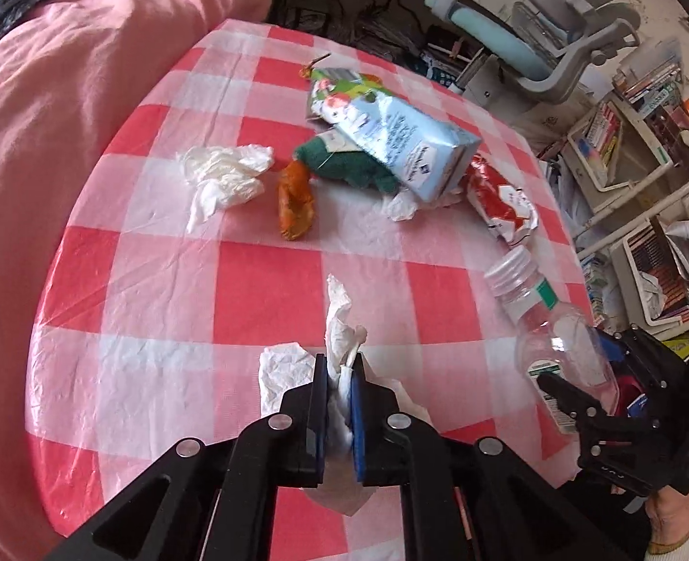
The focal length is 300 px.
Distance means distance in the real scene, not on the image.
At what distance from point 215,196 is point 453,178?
0.458ft

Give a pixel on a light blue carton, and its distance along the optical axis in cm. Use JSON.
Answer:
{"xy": [401, 133], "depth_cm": 15.8}

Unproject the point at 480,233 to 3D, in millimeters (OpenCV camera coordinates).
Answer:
(115, -40, 232)

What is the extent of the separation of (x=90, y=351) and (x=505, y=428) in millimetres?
246

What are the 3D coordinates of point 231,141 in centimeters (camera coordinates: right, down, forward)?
(-7.3, -9.1, 17.1)

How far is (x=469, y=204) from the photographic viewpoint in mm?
242

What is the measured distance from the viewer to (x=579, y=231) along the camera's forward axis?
2.292 feet

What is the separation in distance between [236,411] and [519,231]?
9.43 inches

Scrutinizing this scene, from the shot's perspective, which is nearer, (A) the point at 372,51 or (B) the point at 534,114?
(B) the point at 534,114

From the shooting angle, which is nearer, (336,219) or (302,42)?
(336,219)

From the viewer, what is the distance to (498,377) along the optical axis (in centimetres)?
18.0

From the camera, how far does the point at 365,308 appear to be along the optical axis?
16.2cm

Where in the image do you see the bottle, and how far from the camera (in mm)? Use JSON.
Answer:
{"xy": [551, 342], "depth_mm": 158}

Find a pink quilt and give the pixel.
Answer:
(38, 167)

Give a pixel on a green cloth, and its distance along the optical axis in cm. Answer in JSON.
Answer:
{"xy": [357, 162], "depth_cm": 17.4}

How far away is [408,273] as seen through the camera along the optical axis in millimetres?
184

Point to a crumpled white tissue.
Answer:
(340, 322)

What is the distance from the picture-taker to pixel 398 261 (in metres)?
0.184

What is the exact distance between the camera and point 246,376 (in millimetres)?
123

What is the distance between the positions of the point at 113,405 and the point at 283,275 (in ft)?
0.347

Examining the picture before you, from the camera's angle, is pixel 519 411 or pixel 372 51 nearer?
pixel 519 411

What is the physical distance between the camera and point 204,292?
130mm
